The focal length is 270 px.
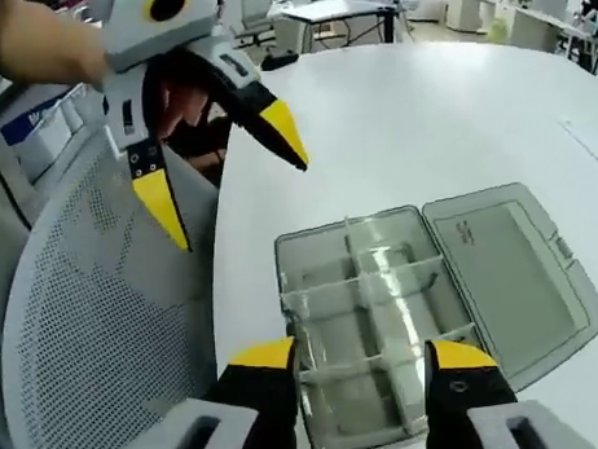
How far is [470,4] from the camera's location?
2.577m

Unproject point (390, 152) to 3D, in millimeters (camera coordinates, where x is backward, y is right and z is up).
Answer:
(-319, 112, 91)

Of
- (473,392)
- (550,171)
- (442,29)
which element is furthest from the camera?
(442,29)

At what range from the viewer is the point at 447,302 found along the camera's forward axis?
17.2cm

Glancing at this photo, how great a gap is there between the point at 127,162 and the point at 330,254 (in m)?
0.231

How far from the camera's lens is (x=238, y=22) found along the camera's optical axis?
3.024 metres

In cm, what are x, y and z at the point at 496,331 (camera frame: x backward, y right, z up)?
(-15.2, 14.2, -8.2)

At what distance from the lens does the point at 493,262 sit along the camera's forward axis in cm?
18.2

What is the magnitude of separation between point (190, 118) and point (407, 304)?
22.4cm

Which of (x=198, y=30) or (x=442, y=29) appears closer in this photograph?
(x=198, y=30)

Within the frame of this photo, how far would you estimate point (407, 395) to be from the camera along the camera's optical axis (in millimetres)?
157

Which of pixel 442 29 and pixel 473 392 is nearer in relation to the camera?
pixel 473 392

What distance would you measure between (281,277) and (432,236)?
4.54 inches

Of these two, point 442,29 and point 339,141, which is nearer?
point 339,141

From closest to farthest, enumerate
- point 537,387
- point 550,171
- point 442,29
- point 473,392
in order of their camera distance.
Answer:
point 473,392
point 537,387
point 550,171
point 442,29

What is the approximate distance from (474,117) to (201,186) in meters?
0.410

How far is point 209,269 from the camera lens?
0.980 ft

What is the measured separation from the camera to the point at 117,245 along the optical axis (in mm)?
218

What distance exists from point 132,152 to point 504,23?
4114 millimetres

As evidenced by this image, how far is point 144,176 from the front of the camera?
13.8 cm

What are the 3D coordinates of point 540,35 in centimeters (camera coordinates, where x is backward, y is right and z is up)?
(-183.0, 298.8, 256.6)

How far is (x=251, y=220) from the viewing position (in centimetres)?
29.9

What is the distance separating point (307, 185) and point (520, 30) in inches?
155.16
